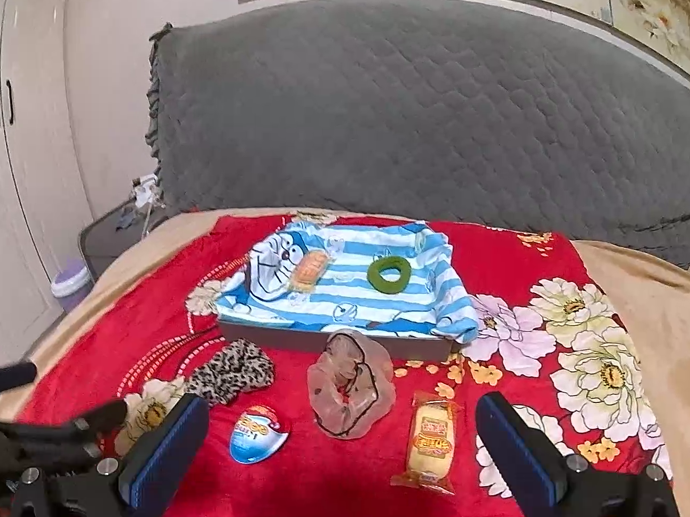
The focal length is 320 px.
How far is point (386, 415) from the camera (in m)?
0.310
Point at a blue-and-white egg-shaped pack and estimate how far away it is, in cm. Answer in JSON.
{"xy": [258, 432], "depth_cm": 29.0}
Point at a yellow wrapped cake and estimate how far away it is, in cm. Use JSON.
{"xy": [432, 441], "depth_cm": 26.0}
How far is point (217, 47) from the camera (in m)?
0.588
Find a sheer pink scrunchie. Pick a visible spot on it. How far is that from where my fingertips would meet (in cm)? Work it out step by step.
Where the fingertips would meet: pixel (345, 390), depth: about 12.9 cm
Sheer pink scrunchie: pixel (353, 386), depth: about 30.4 cm
Forward = object depth - fingertip depth = 30.4 - 12.9 = 17.5 cm
Right of the fingertips: about 0.9 cm
Down from the fingertips: about 4.6 cm
Straight-line distance = sqrt(forward^2 + right^2 + down^2) = sqrt(17.5^2 + 0.9^2 + 4.6^2) = 18.1 cm
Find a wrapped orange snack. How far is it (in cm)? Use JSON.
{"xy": [312, 266], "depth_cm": 51.4}
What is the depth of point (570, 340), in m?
0.342
